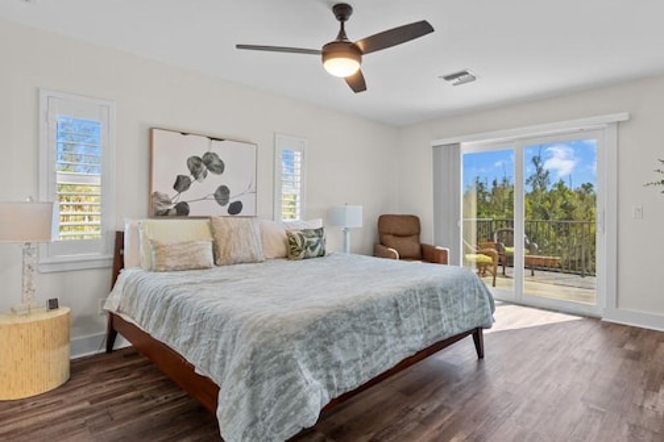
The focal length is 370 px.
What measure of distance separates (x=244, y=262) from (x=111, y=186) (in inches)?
50.8

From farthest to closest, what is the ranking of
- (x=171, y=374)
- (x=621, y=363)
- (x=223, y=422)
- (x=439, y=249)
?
(x=439, y=249) → (x=621, y=363) → (x=171, y=374) → (x=223, y=422)

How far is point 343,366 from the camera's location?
1.86 meters

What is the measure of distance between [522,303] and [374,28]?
3773 mm

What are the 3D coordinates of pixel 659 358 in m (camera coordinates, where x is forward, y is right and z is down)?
(2.79, 2.65, 1.11)

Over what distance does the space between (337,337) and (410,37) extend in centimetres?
173

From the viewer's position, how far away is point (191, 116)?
370 centimetres

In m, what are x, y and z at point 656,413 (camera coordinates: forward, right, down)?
(2.05, 1.92, 1.14)

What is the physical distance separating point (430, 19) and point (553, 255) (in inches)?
129

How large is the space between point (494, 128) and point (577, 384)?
3.26m

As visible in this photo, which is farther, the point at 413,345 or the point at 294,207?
the point at 294,207

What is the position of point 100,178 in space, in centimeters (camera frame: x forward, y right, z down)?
(322, -193, -37)

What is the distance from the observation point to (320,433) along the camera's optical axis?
202 centimetres

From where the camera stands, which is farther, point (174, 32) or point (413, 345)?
point (174, 32)

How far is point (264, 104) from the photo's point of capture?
421cm

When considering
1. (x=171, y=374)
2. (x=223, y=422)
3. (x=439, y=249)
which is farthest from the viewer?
(x=439, y=249)

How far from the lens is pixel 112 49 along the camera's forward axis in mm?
3239

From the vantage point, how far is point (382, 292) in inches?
86.7

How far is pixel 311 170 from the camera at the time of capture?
15.4 ft

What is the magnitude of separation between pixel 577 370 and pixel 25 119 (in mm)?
4561

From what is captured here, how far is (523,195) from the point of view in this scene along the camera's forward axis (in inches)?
175

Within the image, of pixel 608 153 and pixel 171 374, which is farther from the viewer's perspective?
pixel 608 153

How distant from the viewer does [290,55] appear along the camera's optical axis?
324 centimetres
